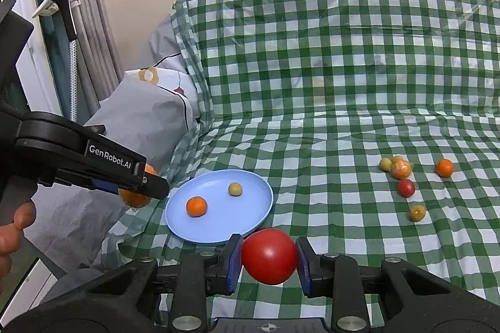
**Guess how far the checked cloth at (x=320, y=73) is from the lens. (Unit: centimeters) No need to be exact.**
The depth is 73 centimeters.

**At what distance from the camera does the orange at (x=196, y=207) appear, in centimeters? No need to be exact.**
47 centimeters from the camera.

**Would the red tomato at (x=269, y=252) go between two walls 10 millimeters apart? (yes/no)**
no

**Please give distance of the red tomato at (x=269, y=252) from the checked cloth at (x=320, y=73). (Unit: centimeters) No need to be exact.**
Roughly 70 centimeters.

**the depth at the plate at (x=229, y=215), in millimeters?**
Roughly 477 millimeters from the viewpoint.

